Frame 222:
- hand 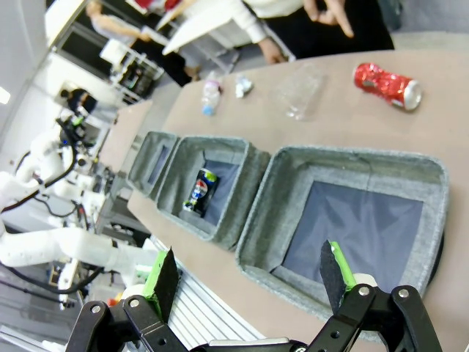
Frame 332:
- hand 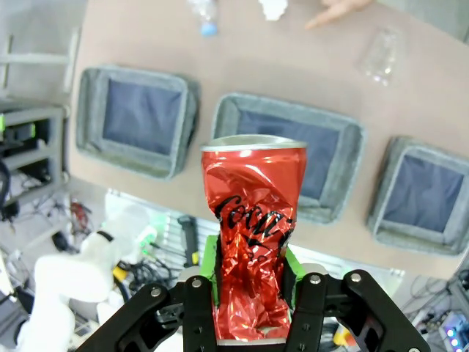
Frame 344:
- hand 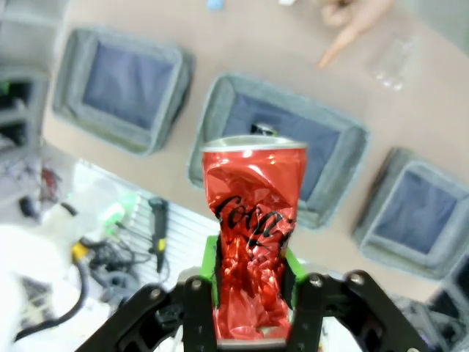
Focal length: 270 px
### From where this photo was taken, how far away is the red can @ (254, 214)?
13.0 cm

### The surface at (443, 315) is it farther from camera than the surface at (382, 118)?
yes

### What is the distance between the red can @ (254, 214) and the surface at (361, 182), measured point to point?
46.3 cm

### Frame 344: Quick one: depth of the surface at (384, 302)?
8.7 cm

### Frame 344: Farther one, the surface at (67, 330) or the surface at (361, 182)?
the surface at (67, 330)

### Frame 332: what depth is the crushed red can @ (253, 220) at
13.0 cm

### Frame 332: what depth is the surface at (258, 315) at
13.6 cm

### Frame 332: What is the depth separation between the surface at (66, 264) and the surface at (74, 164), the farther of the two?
17.4 cm

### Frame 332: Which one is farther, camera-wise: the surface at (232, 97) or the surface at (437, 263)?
the surface at (437, 263)

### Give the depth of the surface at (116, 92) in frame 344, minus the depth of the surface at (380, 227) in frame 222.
18.6 cm

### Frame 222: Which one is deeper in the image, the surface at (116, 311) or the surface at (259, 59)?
the surface at (259, 59)

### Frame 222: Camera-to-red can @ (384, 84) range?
38.1 cm

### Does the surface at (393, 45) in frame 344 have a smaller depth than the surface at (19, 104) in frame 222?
yes

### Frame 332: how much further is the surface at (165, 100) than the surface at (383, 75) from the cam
11.3 cm

